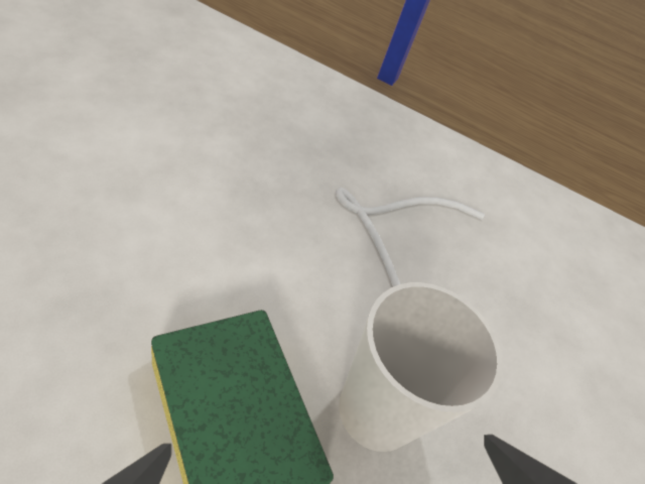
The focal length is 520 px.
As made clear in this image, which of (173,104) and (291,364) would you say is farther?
(173,104)

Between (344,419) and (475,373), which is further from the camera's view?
(344,419)

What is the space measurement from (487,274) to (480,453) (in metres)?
0.159

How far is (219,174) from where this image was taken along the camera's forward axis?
448 millimetres

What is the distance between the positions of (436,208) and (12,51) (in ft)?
1.390

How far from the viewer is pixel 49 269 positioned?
0.352 m

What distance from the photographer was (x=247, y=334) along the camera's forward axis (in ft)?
1.060

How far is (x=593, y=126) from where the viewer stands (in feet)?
7.405

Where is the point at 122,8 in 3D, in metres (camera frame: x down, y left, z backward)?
(-0.259, 0.222, -0.573)

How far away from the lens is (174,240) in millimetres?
392

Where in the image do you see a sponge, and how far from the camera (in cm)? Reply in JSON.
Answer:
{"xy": [236, 405], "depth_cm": 29.3}

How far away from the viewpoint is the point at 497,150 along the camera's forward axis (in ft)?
6.411

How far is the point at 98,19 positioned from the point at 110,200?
26.1cm

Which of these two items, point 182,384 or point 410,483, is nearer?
point 182,384

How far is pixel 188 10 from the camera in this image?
60.4 centimetres

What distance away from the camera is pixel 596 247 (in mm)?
512

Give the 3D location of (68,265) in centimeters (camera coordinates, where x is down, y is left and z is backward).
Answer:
(1.6, 17.6, -35.7)

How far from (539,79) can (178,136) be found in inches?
93.00
